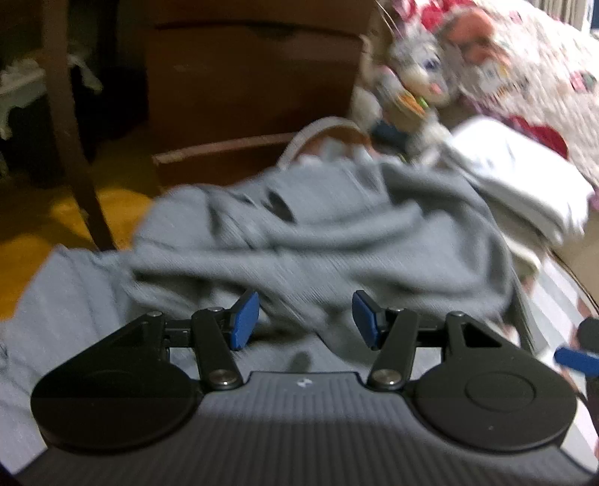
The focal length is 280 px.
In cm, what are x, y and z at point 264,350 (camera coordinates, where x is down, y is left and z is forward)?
(9.9, 3.1, 22.3)

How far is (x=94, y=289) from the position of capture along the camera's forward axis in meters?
0.240

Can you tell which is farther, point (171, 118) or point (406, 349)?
point (171, 118)

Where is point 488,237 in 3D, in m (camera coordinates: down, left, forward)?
(0.003, -0.189, 0.238)

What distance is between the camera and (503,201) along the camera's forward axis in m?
0.255

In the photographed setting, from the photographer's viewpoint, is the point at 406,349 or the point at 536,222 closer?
the point at 406,349

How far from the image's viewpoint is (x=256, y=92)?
33.2cm

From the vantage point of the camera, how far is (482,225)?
0.243 metres

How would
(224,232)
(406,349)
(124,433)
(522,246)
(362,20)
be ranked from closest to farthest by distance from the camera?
(124,433) < (406,349) < (224,232) < (522,246) < (362,20)

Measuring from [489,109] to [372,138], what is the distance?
327mm

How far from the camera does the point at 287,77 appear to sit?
34.4 cm

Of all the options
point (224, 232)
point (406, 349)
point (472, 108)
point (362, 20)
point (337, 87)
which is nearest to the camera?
point (406, 349)

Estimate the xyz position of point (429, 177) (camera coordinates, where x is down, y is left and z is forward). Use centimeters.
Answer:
(-5.8, -13.0, 26.1)

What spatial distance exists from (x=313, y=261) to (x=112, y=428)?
172 mm

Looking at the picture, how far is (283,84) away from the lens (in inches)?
13.71

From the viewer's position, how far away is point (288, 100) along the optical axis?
37.4 cm

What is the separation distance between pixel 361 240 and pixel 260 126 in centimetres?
23.9

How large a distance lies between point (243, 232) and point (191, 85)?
0.639ft

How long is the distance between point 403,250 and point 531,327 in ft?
0.624

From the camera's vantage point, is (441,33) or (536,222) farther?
(441,33)

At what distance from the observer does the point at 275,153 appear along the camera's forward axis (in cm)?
42.0

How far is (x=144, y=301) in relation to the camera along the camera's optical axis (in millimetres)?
180

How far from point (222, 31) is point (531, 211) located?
0.402 m
